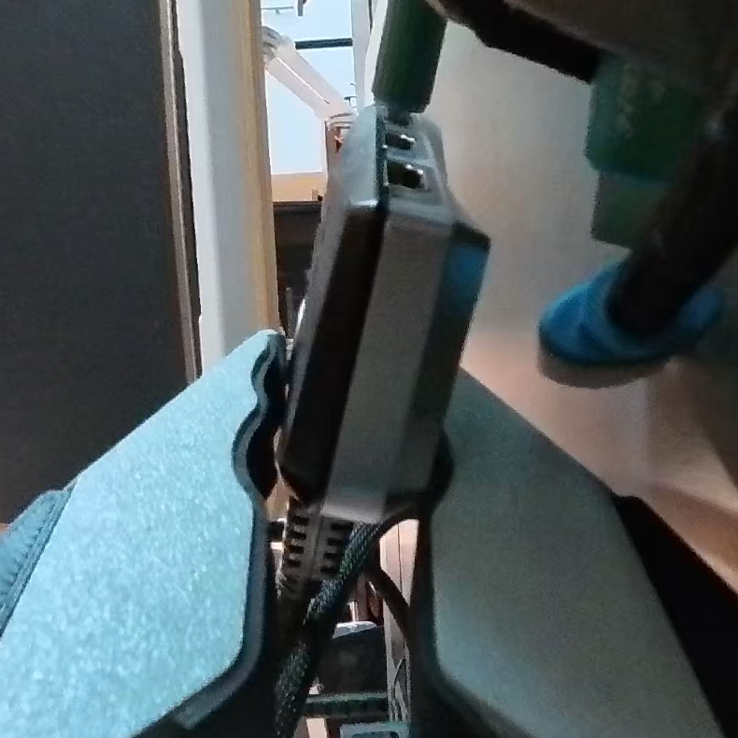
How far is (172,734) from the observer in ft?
0.211

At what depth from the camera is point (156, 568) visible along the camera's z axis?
81 millimetres

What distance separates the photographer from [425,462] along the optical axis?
0.087 meters

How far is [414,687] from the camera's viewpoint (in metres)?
0.075

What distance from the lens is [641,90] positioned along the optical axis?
0.086 metres

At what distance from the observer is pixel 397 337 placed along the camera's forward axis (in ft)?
0.271

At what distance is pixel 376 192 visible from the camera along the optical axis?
8.6 centimetres

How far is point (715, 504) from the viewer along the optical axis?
0.099 m
